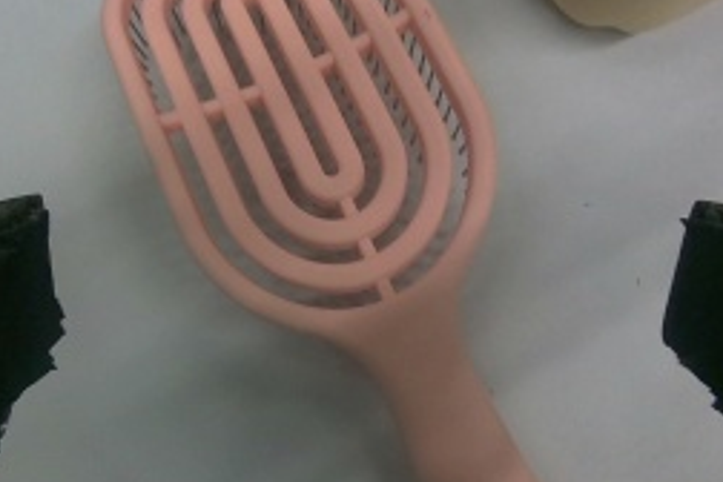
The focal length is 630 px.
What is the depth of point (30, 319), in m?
0.082
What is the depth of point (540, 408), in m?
0.150
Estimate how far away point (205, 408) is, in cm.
16.0
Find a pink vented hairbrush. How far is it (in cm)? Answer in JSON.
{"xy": [311, 113], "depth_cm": 14.3}
